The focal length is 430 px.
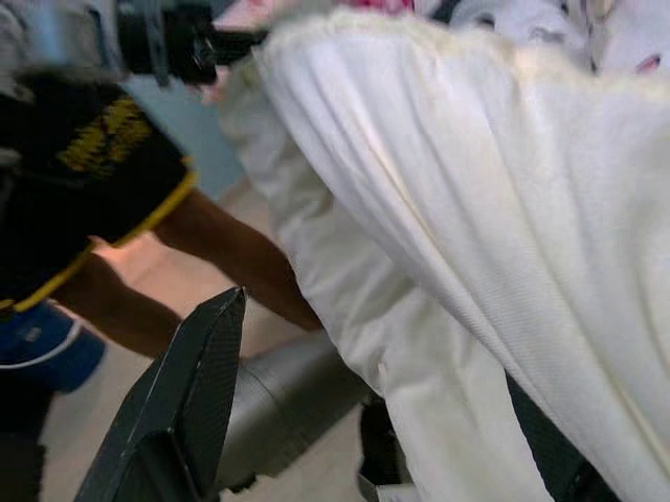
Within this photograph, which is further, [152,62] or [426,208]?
[152,62]

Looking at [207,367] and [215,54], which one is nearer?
[207,367]

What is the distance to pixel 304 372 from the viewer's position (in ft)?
1.26

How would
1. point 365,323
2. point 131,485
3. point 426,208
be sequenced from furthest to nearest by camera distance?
1. point 365,323
2. point 426,208
3. point 131,485

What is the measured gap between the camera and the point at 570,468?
71 mm

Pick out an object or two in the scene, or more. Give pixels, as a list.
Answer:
- quilt (440, 261)

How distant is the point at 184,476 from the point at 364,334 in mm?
218

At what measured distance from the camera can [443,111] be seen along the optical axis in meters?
0.09

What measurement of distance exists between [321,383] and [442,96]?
33.4 centimetres

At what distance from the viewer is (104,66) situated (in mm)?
285

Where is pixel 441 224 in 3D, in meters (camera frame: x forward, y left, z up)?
(0.090, -0.022, 0.005)

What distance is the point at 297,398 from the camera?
0.38 meters

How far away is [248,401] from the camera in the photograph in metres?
0.37

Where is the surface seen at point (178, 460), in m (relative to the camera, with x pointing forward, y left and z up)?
(0.069, 0.025, -0.035)

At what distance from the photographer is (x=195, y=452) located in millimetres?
71

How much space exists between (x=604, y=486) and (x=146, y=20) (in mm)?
330

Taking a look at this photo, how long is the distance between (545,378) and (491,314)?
0.046 ft

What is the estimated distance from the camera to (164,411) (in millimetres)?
71
